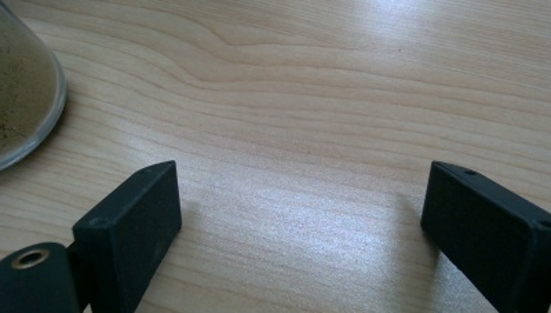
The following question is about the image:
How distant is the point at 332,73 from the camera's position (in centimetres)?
15.3

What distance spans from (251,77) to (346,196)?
75 millimetres

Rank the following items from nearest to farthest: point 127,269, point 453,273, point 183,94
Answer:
point 127,269 → point 453,273 → point 183,94

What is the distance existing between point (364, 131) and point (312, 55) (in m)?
0.052

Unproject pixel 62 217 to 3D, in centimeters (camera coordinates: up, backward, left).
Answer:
(-2.4, -11.5, 8.3)

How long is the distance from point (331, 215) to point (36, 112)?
12.6cm

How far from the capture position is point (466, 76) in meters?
0.154

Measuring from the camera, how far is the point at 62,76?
0.446 ft

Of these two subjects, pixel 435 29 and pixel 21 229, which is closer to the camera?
pixel 21 229

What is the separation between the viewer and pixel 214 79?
0.151 m

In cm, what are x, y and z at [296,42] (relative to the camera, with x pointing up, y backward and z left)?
(6.3, -16.4, -1.2)

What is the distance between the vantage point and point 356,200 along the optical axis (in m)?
0.121

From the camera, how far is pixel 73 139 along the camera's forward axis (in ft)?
0.435

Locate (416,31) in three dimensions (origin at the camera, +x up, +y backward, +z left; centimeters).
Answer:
(7.2, -17.2, -8.1)

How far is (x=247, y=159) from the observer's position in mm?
130

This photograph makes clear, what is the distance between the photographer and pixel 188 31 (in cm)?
17.1

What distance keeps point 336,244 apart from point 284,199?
2.7cm

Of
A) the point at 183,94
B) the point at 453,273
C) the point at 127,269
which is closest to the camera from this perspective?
the point at 127,269

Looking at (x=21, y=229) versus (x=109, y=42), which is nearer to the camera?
(x=21, y=229)

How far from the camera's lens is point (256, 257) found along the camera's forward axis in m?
0.111

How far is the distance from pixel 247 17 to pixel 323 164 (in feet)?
0.345
